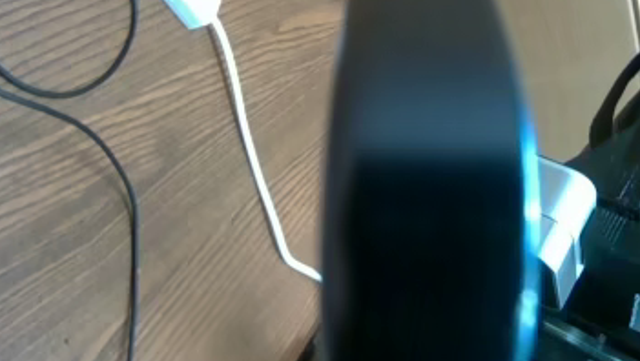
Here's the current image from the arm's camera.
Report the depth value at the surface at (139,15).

0.584 m.

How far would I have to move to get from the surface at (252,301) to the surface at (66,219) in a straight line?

0.247 m.

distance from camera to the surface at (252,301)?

0.675 m.

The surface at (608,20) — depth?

0.854 m.

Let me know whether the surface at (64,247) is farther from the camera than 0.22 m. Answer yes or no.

Yes.

